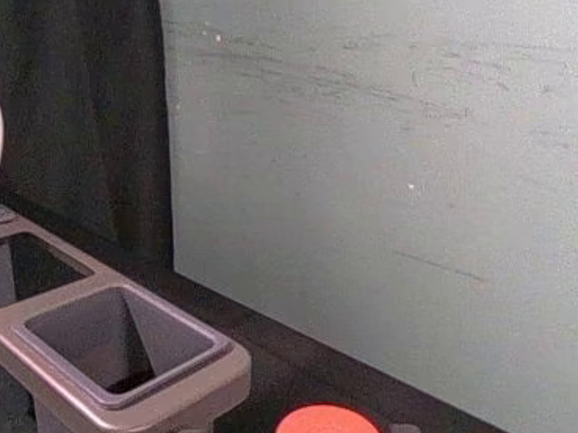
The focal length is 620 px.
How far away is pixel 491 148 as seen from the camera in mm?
697

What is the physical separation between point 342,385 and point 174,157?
0.65 m

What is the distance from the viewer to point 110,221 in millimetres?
1029

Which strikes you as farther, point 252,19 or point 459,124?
point 252,19

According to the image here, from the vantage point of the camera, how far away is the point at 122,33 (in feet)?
2.99

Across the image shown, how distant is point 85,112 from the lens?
37.52 inches

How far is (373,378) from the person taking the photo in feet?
1.54

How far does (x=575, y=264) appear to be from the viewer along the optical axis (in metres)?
0.68

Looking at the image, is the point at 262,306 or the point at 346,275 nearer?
the point at 346,275

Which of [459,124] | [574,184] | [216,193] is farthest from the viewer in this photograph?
[216,193]

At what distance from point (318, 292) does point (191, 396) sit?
2.391 ft

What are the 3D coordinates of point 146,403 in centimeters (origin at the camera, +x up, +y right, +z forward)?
(-5.7, -4.3, 18.4)

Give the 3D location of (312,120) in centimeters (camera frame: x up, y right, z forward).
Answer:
(12.8, 3.1, 83.0)

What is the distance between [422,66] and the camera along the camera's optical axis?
71.8 cm

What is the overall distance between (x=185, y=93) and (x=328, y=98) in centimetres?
26.8

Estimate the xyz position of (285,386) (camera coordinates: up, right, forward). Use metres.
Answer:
(-0.126, -0.003, 0.456)

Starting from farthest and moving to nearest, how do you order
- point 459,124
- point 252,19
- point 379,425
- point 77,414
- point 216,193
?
point 216,193, point 252,19, point 459,124, point 379,425, point 77,414

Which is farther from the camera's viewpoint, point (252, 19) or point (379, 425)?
point (252, 19)

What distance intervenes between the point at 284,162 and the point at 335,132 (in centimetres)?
10.2

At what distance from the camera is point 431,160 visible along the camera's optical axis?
2.442 feet

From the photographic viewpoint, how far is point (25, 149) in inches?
36.39

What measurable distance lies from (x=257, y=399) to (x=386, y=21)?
47.8 centimetres

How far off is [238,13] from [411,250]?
398 millimetres
